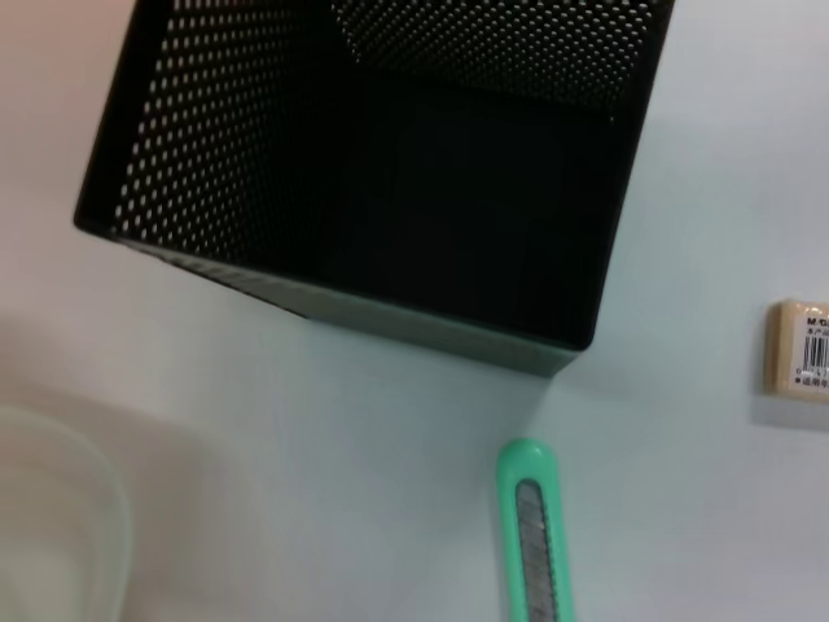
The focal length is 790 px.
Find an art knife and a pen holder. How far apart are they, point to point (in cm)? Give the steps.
Art knife: at (536, 539), depth ≈ 20.1 cm
Pen holder: at (374, 169), depth ≈ 22.0 cm
Offset across the image ≈ 10.6 cm
Depth offset = 22.0 − 20.1 = 1.9 cm
Distance = √(offset across the image² + depth offset²) = √(10.6² + 1.9²) = 10.8 cm
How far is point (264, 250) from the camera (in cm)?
18.2
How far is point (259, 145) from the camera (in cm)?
16.7
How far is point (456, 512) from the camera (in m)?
0.208
